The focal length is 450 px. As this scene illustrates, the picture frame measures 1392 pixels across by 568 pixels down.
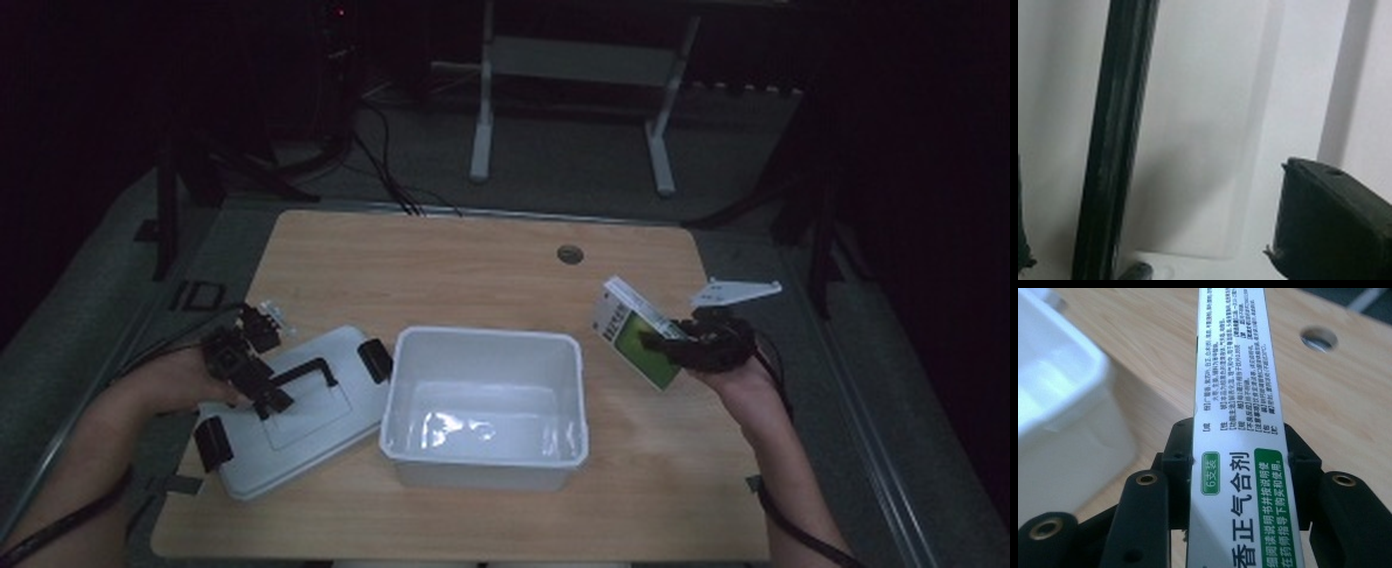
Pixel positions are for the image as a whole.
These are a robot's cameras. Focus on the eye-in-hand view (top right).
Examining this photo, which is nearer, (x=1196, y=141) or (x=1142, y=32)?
(x=1142, y=32)

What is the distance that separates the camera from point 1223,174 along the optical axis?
0.471 ft

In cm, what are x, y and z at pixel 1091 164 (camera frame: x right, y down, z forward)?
(-2.3, 0.5, 8.9)

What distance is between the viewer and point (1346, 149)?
0.15 meters

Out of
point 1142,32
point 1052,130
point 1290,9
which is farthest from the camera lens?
point 1290,9

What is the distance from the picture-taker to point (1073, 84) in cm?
12.8

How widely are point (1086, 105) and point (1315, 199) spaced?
6.9 centimetres

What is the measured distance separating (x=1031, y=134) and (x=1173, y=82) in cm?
4.5

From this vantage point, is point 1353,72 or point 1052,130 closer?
point 1052,130

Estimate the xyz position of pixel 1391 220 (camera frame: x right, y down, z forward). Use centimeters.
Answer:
(3.0, 1.4, 8.2)

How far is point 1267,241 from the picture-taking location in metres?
0.15

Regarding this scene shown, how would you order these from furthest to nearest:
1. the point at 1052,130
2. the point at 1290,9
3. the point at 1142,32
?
the point at 1290,9
the point at 1052,130
the point at 1142,32

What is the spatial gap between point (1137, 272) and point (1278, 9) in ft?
0.29

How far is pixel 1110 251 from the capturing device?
0.09 meters

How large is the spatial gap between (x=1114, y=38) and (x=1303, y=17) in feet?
0.26

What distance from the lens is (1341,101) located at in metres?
0.15

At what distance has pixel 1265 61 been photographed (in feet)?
0.48

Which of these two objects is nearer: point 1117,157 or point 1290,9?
point 1117,157

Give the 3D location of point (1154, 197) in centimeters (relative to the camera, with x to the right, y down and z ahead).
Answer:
(-1.6, 1.8, 13.7)

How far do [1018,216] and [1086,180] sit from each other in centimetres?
1.7

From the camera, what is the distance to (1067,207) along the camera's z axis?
129 millimetres

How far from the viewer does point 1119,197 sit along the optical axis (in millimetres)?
91

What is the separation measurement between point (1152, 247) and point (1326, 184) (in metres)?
0.06
